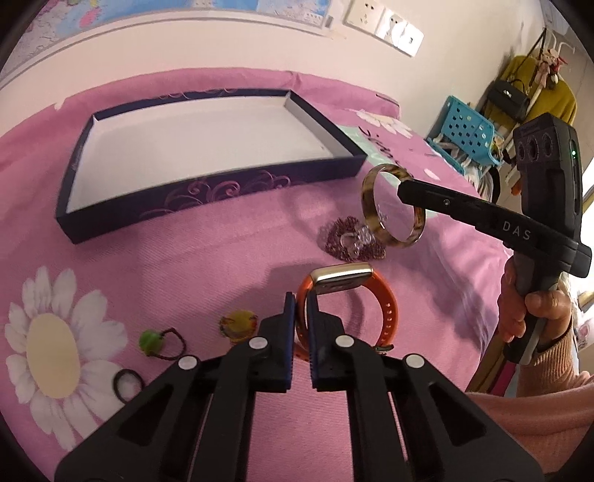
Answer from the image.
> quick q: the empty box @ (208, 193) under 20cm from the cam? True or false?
true
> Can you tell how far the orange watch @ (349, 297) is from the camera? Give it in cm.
16.0
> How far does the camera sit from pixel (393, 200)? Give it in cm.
25.1
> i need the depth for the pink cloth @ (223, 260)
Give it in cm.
14.9
